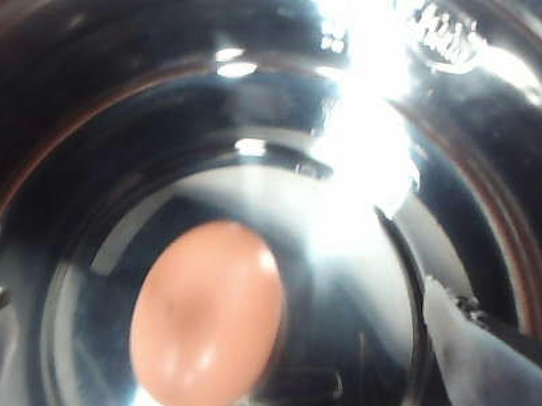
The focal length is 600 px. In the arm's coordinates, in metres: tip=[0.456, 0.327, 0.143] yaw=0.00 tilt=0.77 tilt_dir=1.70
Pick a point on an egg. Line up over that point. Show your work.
Egg: pixel (205, 321)
Going straight down, the gripper lands at: (240, 333)
Offset right in the picture: about -0.010 m
Offset up in the picture: about 0.004 m
Picture right, in the arm's axes = (cos(yaw), sin(yaw)) = (cos(0.00), sin(0.00)) = (1.000, 0.000)
Picture up, in the arm's axes = (-sin(yaw), cos(yaw)) = (0.000, 1.000)
Move = offset right * picture right + offset up * picture up = -0.010 * (1.000, 0.000) + 0.004 * (0.000, 1.000) = (-0.010, 0.004) m
New position = tip + move = (0.456, 0.327) + (-0.010, 0.004) = (0.446, 0.331) m
Distance to move = sqrt((-0.010)^2 + 0.004^2) = 0.011 m
Lined up before moving (within 0.02 m)? 0.011 < 0.02, so yes
